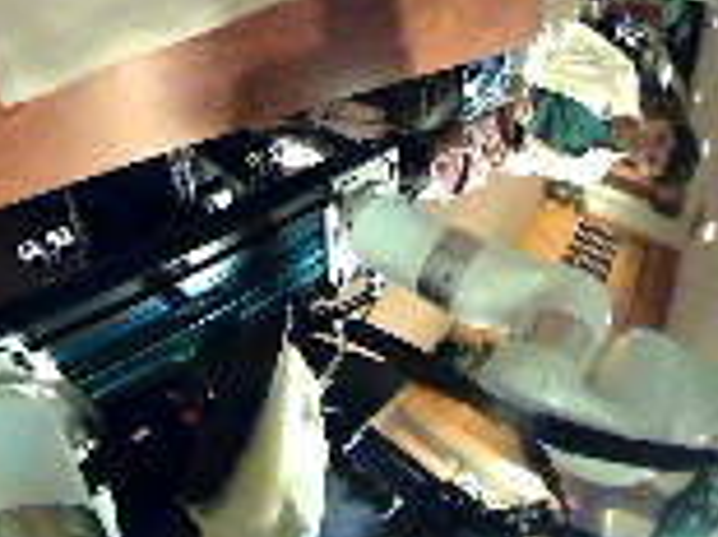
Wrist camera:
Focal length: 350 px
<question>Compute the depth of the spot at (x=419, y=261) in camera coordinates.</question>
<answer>It's roughly 39.3 cm from the lens.</answer>
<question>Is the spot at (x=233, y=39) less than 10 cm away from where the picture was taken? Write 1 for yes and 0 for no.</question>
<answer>0</answer>
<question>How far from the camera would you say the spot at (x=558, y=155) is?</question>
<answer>107.4 cm, roughly.</answer>
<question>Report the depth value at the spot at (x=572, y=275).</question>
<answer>34.2 cm, roughly.</answer>
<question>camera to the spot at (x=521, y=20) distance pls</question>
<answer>It's 49.9 cm away.</answer>
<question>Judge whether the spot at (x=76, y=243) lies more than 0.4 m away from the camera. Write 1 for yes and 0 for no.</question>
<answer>0</answer>
